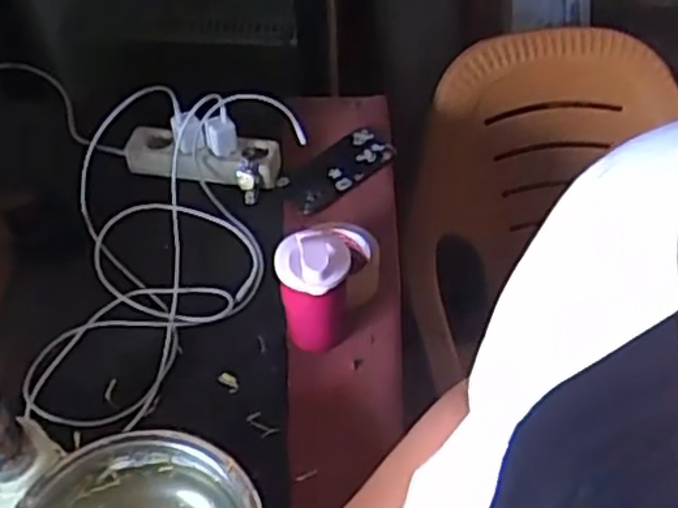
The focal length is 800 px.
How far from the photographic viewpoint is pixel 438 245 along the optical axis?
1.300 meters

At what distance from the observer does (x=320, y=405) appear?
2.848ft

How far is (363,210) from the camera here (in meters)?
1.030

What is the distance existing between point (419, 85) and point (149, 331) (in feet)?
3.606

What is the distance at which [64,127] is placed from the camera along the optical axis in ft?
3.987

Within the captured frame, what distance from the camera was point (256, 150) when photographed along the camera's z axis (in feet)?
3.509

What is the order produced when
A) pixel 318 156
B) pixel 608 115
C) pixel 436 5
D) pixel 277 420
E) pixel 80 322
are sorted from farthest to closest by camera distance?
pixel 436 5 > pixel 608 115 > pixel 318 156 > pixel 80 322 > pixel 277 420

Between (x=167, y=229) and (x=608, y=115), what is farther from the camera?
(x=608, y=115)

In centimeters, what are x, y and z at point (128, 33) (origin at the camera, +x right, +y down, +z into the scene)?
(-32.9, -34.6, 127.3)

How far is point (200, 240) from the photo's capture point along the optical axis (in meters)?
0.982

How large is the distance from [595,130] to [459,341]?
1.382ft

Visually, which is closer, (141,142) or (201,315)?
(201,315)

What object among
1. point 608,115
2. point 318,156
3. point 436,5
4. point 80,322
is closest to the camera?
point 80,322

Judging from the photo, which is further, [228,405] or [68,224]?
[68,224]

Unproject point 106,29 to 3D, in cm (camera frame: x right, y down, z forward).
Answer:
(-35.6, -34.5, 125.1)

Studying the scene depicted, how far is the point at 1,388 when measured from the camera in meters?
0.916

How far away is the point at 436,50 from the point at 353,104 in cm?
70.5

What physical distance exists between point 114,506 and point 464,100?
77.9 centimetres

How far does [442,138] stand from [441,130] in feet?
0.042

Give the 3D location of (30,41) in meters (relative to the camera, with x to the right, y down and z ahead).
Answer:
(-0.448, -0.310, 1.192)

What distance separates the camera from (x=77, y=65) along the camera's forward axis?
1.262 meters

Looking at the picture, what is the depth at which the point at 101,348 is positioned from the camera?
0.916m

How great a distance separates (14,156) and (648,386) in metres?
1.117
